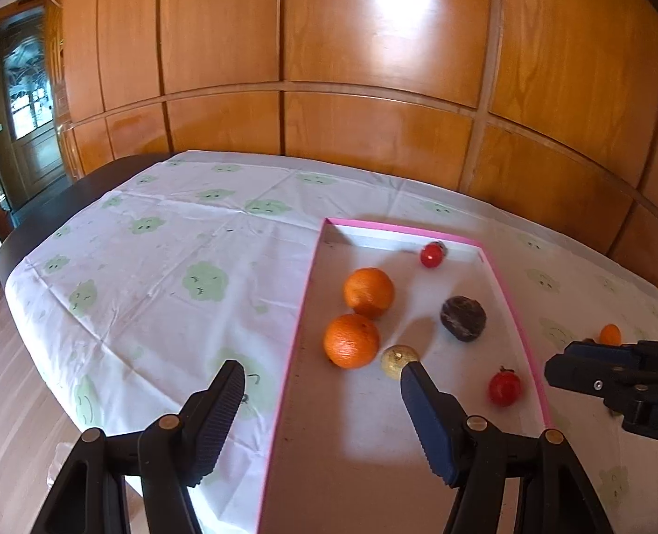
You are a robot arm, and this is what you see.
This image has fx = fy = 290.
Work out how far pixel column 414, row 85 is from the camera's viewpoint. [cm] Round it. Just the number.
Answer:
41
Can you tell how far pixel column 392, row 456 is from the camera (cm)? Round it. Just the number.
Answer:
15
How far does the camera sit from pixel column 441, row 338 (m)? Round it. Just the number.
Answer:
0.23
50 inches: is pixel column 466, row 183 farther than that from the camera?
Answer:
no
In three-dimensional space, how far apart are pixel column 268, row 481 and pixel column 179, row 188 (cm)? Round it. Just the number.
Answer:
48
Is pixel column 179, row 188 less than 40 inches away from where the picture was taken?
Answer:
yes
